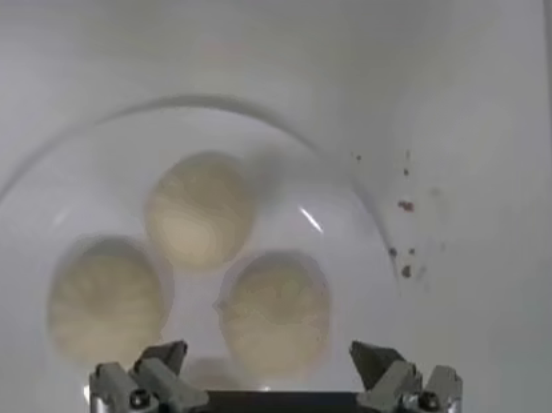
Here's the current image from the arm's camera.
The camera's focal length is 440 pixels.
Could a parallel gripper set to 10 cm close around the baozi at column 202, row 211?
Yes
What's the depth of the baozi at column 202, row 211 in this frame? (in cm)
33.5
